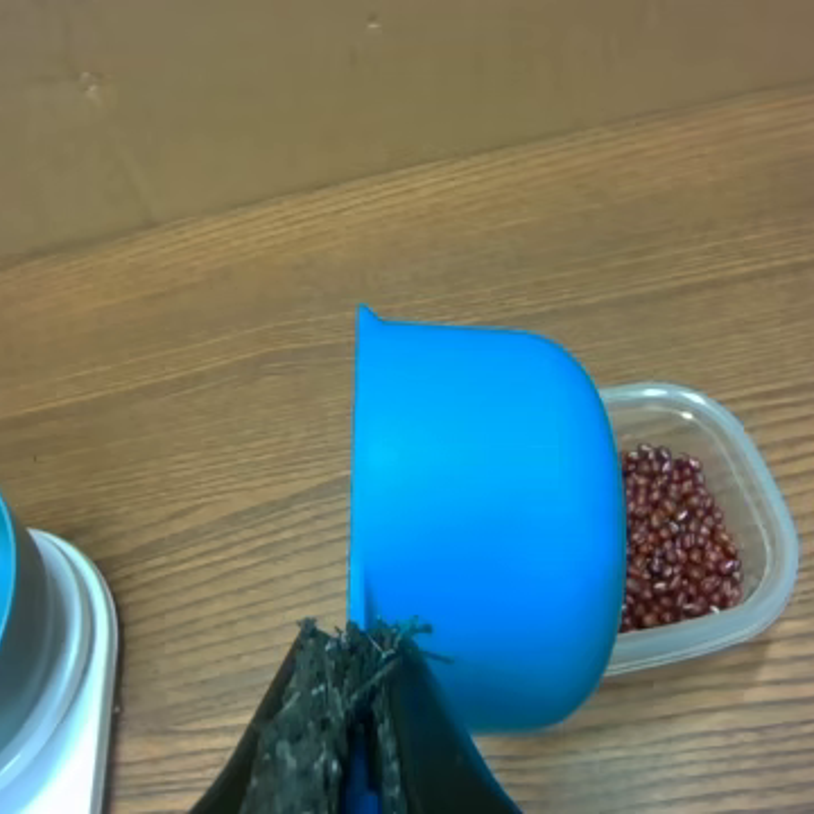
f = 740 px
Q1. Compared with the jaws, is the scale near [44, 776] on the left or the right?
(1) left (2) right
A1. 1

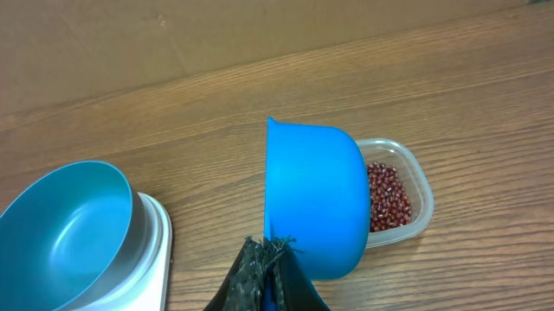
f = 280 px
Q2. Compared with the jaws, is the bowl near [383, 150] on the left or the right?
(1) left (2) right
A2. 2

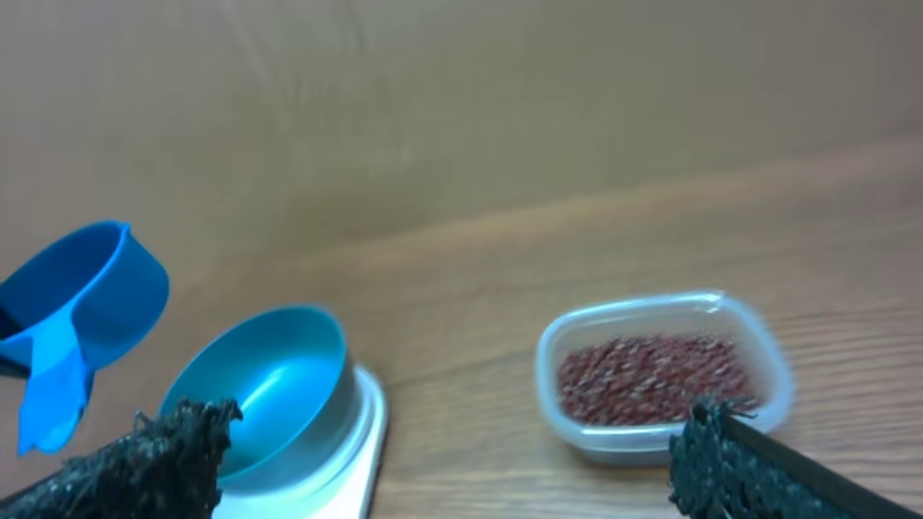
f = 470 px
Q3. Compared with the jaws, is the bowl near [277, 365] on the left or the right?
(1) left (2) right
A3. 1

